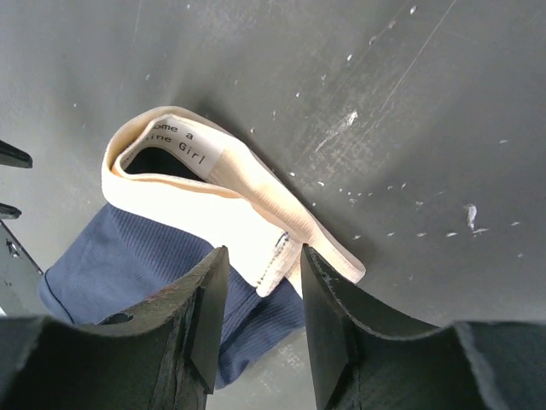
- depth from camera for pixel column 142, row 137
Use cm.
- 15.4 centimetres
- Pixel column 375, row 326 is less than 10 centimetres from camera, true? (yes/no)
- yes
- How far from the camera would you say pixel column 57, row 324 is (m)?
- 0.034 metres
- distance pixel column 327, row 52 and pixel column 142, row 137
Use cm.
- 9.2 centimetres
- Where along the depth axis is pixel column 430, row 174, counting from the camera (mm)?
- 137 millimetres
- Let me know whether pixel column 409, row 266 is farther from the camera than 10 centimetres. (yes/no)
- yes
